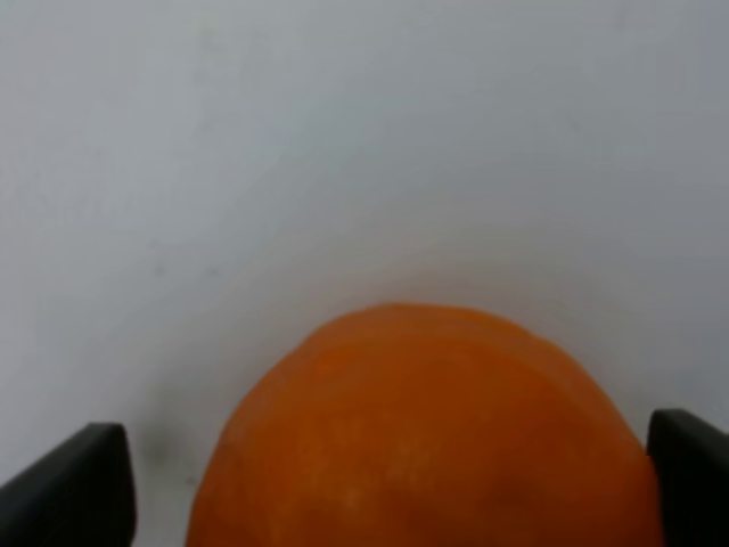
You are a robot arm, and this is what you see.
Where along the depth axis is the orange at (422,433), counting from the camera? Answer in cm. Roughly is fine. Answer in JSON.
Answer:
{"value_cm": 9}
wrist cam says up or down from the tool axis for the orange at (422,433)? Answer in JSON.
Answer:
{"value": "up"}
